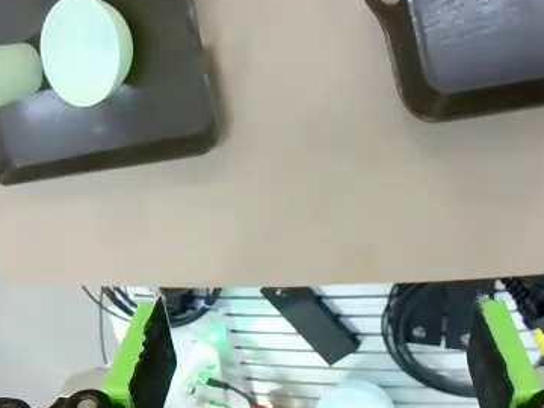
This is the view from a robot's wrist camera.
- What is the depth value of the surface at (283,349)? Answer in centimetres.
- 80.5 centimetres.
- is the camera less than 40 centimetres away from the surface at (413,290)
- No.
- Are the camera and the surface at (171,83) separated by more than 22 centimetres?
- Yes.
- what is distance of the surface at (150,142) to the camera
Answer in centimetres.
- 58.4 centimetres.
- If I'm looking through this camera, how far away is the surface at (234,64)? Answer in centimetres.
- 51.1 centimetres.
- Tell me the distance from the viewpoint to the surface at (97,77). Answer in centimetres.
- 53.0 centimetres.
